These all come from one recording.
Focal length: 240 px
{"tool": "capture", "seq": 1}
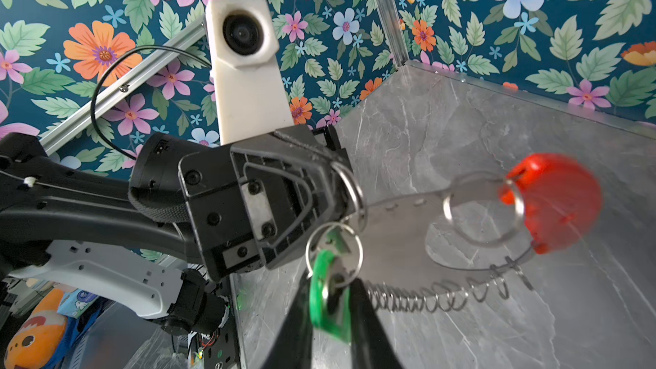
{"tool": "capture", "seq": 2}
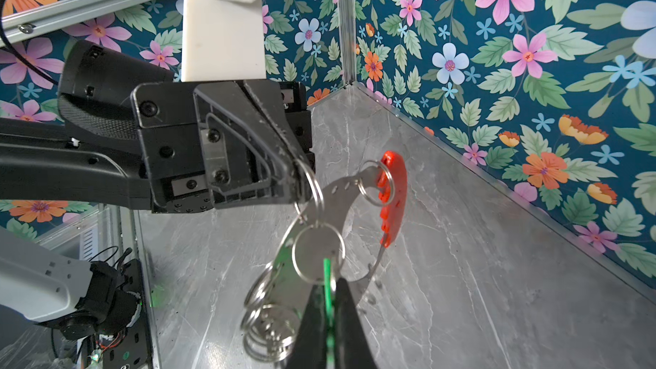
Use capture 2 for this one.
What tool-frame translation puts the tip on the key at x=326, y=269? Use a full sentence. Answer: Reaching the key at x=326, y=269 means the fingers travel 0mm right, 11mm up and 0mm forward.
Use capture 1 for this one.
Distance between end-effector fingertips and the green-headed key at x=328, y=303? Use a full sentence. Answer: The gap between the jaw tips and the green-headed key at x=328, y=303 is about 18mm.
